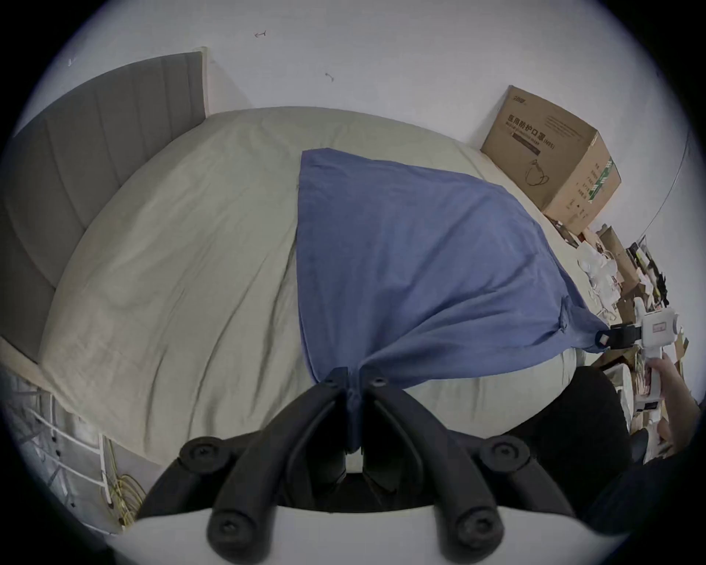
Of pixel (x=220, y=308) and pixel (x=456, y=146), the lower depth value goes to pixel (x=220, y=308).
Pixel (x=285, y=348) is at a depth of 18.3 cm.
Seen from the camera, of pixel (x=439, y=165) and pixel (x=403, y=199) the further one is pixel (x=439, y=165).
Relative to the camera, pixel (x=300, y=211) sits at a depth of 28.8 cm.
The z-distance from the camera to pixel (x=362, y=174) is 38.1 cm.
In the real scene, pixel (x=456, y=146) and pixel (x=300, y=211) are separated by 94.3 cm, point to point.
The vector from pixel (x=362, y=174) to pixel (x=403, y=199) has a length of 10.3 cm.
